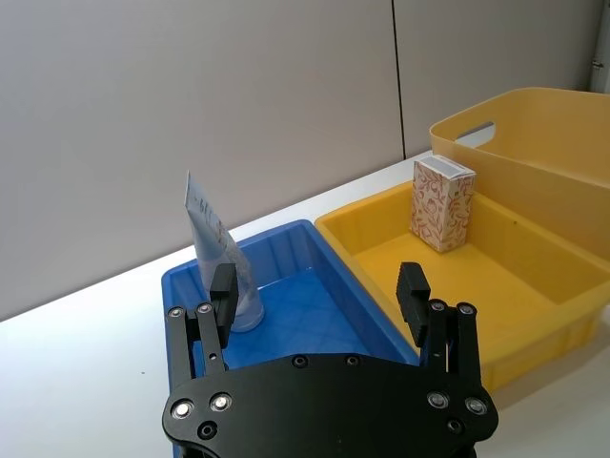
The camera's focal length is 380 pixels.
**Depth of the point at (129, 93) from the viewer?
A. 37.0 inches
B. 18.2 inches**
B.

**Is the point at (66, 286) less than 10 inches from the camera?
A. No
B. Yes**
A.

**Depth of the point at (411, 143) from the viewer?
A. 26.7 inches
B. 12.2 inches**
A.

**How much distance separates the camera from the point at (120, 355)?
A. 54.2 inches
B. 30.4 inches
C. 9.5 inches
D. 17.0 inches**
D.

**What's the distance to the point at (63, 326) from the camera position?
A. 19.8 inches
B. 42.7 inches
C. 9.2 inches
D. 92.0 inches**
A.

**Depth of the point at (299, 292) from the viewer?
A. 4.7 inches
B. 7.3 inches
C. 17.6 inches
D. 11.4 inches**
C.

